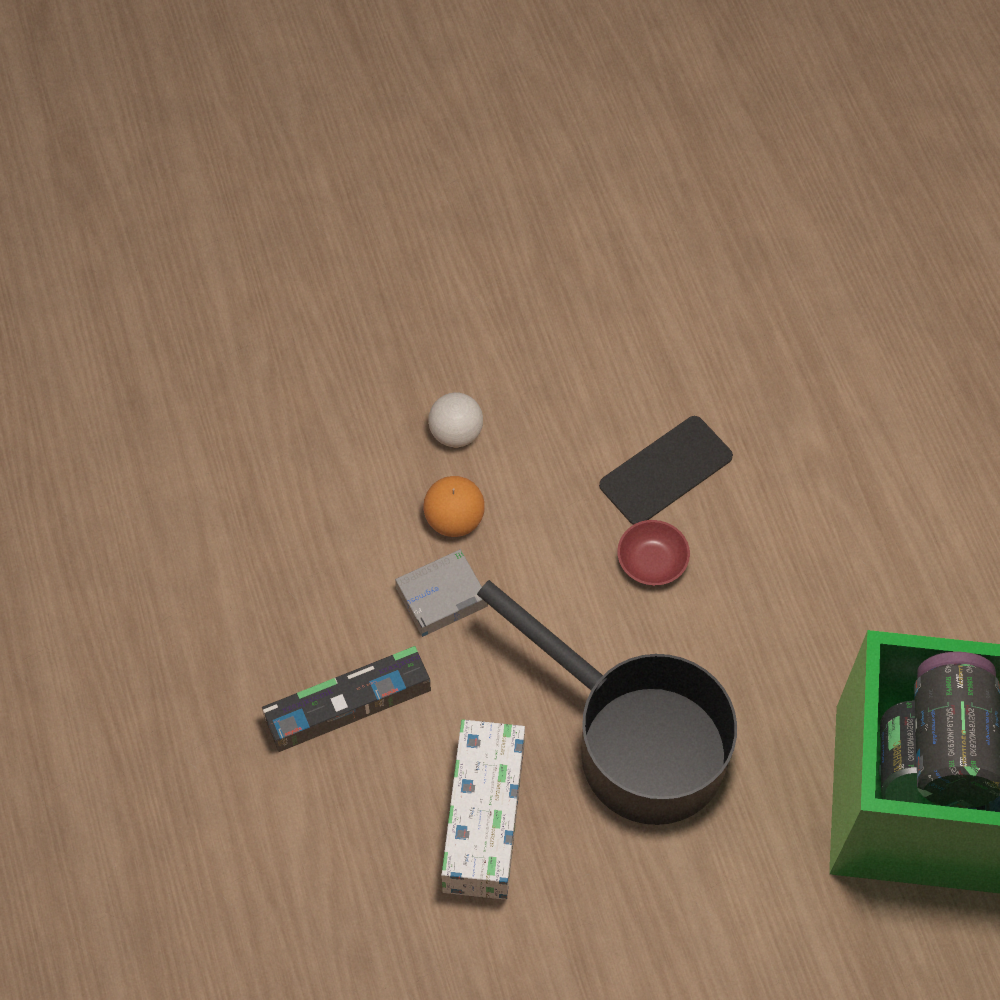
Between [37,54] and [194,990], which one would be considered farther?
[37,54]

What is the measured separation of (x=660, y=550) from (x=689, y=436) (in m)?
0.158

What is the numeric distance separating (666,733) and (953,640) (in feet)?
1.181

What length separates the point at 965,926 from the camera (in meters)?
2.269

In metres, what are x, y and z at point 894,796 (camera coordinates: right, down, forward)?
(0.419, 0.315, 2.204)

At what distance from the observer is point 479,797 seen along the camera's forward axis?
7.430 ft

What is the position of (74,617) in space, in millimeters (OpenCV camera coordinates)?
(-500, 138, 2434)

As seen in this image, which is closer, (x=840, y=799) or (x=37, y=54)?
(x=840, y=799)

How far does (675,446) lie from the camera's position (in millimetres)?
2532

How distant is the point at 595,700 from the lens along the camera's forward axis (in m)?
2.326

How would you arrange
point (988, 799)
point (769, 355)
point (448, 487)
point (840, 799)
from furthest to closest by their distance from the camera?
point (769, 355)
point (448, 487)
point (840, 799)
point (988, 799)

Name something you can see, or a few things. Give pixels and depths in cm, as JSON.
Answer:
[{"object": "phone", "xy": [665, 470], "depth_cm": 251.7}, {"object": "pot", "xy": [643, 726], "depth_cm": 237.0}]

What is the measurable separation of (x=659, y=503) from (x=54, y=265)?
2.750 ft

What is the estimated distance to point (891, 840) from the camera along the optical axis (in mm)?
2171

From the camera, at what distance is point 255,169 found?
107.44 inches

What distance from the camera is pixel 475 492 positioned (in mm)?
2446

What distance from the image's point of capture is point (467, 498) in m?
2.435

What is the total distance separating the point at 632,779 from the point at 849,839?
0.894ft
